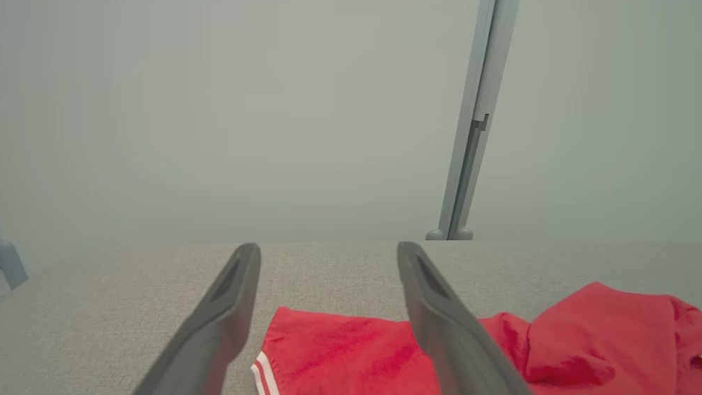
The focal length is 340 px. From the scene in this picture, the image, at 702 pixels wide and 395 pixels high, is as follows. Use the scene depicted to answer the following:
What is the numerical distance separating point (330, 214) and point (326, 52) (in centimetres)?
32.8

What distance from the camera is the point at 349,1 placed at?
63.4 centimetres

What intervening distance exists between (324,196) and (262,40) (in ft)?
1.061

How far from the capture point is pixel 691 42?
28.70 inches

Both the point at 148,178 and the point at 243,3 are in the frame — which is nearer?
the point at 243,3

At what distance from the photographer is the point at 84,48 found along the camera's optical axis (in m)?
0.591

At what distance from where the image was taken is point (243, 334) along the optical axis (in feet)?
0.263

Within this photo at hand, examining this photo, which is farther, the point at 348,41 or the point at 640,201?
the point at 640,201

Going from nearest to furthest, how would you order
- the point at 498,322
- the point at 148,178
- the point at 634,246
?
the point at 498,322
the point at 634,246
the point at 148,178

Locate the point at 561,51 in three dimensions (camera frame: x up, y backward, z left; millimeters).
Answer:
(286, -714, -415)

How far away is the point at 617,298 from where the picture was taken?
0.997 ft

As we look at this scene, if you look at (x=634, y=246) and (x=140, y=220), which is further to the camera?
(x=140, y=220)

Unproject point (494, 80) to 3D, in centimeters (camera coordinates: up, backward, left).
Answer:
(23.4, -72.6, -28.7)

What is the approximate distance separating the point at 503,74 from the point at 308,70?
390 millimetres

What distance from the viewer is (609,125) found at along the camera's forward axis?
78.0 centimetres

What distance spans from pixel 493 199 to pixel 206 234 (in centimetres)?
66.5

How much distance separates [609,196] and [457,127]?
437 millimetres

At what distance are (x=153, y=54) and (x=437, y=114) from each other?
0.546m

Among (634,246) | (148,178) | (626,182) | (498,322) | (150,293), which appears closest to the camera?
(498,322)

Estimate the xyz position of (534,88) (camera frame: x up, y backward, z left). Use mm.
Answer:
(222, -737, -375)

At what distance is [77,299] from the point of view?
344 millimetres

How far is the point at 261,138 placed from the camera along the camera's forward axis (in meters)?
0.696

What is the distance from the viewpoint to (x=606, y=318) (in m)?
0.286
